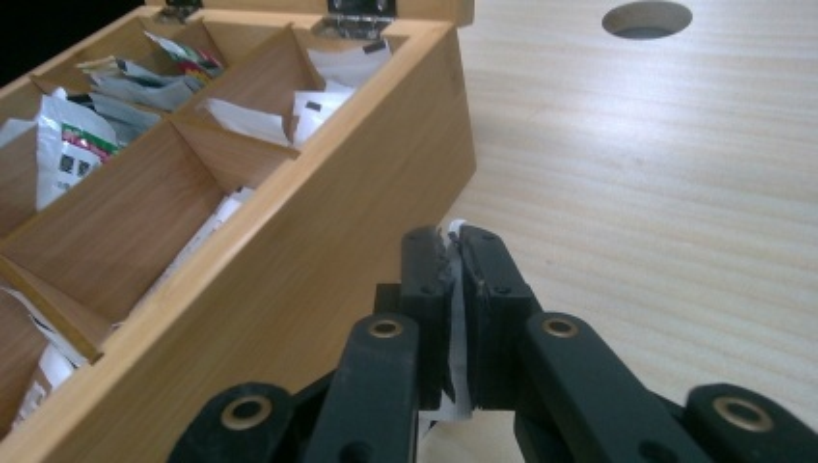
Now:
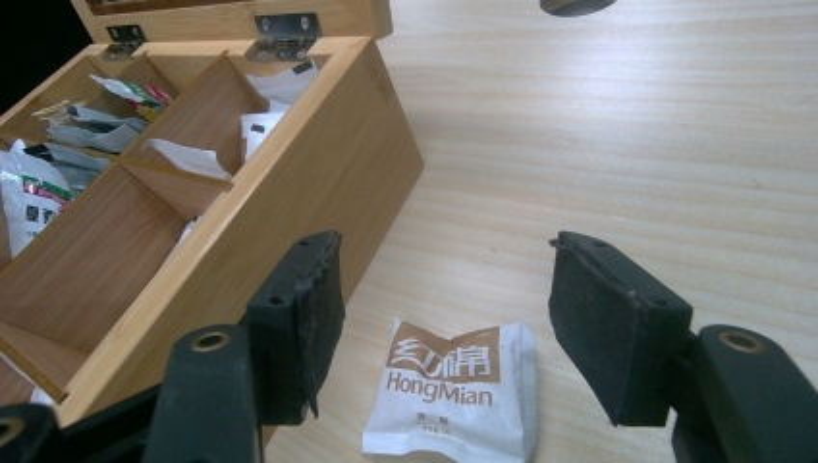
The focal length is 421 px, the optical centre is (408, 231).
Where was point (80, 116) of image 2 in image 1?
[128, 71]
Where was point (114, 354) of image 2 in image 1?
[159, 316]
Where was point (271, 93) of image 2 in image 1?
[331, 72]
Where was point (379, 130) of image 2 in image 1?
[444, 122]
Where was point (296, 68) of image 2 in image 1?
[366, 47]
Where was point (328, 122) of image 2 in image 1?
[402, 103]
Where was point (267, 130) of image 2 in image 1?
[327, 107]
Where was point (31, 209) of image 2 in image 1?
[66, 159]
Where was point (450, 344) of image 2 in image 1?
hidden
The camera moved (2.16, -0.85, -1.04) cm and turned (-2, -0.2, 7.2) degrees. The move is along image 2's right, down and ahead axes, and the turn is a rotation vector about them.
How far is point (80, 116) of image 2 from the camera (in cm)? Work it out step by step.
In image 1: (128, 71)
Lens distortion: small
Corrected for the turn = (128, 71) rotated by (2, 0.2, -7.2) degrees = (108, 91)
Parallax in x = 108 - 80 = 28 px
Pixels from centre = 108 - 408 = -300 px
Depth = (focal length * move right - pixels from centre * move ahead) / parallax = (421 * 2.16 - (-300) * (-1.04)) / 28 = (909.36 - 312) / 28 = 597.36 / 28 = 21.3 cm
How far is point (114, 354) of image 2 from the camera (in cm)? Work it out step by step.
In image 1: (159, 316)
Lens distortion: small
Corrected for the turn = (159, 316) rotated by (2, 0.2, -7.2) degrees = (174, 331)
Parallax in x = 174 - 114 = 60 px
Pixels from centre = 174 - 408 = -234 px
Depth = (focal length * move right - pixels from centre * move ahead) / parallax = (421 * 2.16 - (-234) * (-1.04)) / 60 = (909.36 - 243.36) / 60 = 666 / 60 = 11.1 cm
